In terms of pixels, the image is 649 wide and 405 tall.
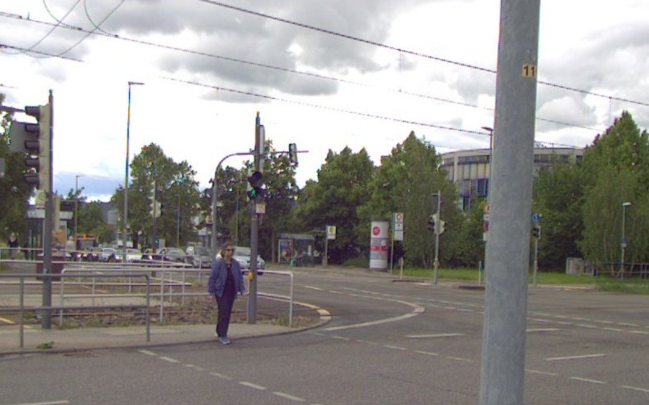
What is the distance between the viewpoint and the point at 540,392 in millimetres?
8651

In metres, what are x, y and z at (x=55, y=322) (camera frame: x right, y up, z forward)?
(-4.59, -1.97, 13.20)

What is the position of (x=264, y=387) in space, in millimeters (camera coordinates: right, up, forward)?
(-631, -1837, 8203)

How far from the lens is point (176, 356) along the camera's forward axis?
1000 centimetres

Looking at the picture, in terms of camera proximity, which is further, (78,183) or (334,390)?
(78,183)

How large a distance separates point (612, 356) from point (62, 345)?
7823mm

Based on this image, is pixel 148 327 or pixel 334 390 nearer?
pixel 334 390

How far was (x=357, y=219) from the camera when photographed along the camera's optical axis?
78794mm

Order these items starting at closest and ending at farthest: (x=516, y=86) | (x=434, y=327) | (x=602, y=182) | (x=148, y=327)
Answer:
(x=516, y=86) < (x=148, y=327) < (x=434, y=327) < (x=602, y=182)

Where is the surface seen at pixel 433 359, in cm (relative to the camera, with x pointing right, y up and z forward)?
(144, -204, 1098)

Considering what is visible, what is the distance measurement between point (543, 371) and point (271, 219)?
6633cm

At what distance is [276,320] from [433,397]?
7369 millimetres

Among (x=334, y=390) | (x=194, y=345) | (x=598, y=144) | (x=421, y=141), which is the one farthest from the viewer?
(x=598, y=144)

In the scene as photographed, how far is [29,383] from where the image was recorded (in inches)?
302

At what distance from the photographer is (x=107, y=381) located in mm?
8017

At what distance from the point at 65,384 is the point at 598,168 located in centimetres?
5370

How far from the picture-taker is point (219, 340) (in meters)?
11.9

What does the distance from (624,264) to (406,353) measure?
5257 centimetres

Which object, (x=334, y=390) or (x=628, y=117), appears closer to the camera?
(x=334, y=390)

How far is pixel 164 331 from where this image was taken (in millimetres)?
12329

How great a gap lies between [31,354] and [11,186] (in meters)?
24.6

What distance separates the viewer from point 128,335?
11.7 meters

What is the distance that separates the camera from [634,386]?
9.30 m
